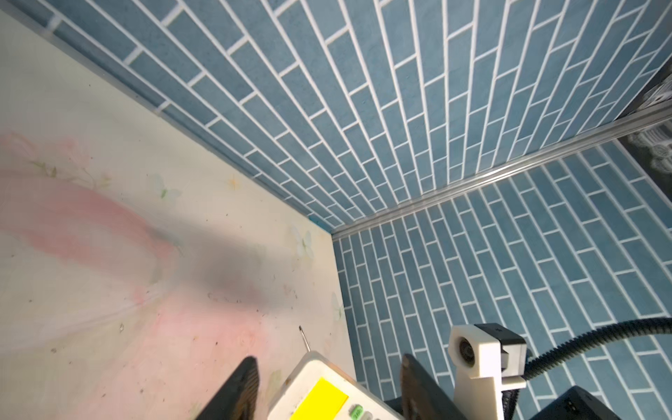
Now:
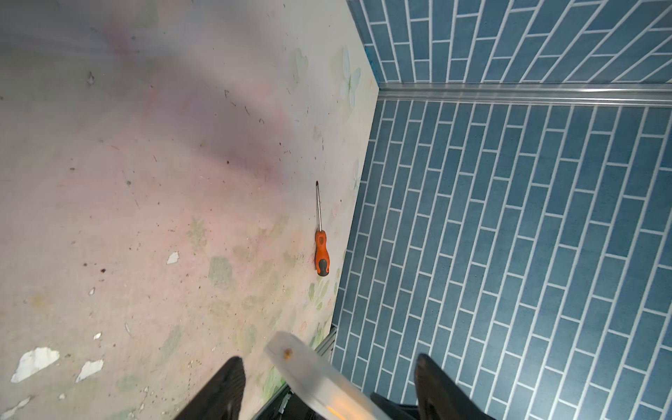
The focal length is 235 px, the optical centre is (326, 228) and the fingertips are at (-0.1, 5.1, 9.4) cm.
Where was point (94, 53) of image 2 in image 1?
[125, 311]
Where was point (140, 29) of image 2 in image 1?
[152, 285]
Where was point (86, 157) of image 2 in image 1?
[113, 382]
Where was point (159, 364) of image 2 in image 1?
out of view
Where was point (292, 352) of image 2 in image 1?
out of view
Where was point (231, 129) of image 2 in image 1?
[216, 317]
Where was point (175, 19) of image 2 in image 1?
[172, 269]
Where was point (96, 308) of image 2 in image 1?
out of view
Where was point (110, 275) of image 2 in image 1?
out of view
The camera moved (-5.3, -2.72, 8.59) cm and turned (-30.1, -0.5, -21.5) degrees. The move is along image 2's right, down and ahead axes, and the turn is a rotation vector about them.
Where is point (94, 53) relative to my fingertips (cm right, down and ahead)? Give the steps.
In image 1: (125, 311)
Lens distortion: small, but non-square pixels can throw off triangulation
Estimated depth ≈ 15.0 cm
Right of the camera ≈ -14.7 cm
Down from the camera ≈ -10.5 cm
Offset = (right, down, depth) - fingertips = (-14.7, -10.5, 15.0) - (-0.1, 5.1, 9.4) = (-14.6, -15.6, 5.6) cm
Between the fingers? no
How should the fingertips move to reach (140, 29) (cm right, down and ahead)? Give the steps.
In image 1: (152, 285)
Lens distortion: small, but non-square pixels can throw off triangulation
Estimated depth ≈ 16.7 cm
Right of the camera ≈ -13.2 cm
Down from the camera ≈ -13.3 cm
Offset = (right, down, depth) - fingertips = (-13.2, -13.3, 16.7) - (-0.1, 5.1, 9.4) = (-13.1, -18.4, 7.3) cm
Between the fingers? no
